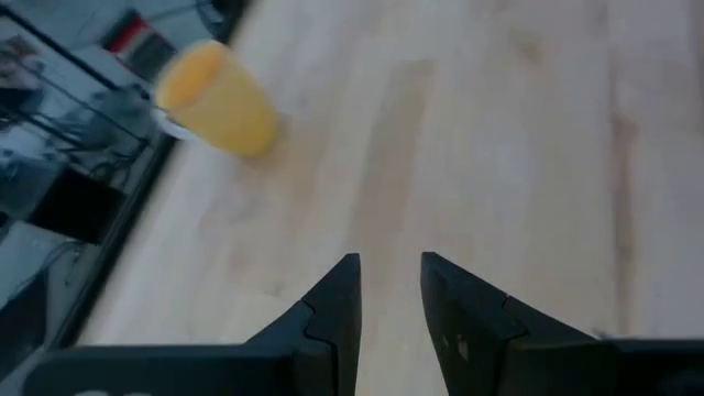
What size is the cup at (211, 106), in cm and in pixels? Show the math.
True size ≈ 12.2 cm
Edge pixels: (173, 60), (252, 155)
Size in pixels = √((252 - 173)² + (155 - 60)²) = 124 px
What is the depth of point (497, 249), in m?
0.24
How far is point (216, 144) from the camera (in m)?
0.37
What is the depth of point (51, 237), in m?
2.46
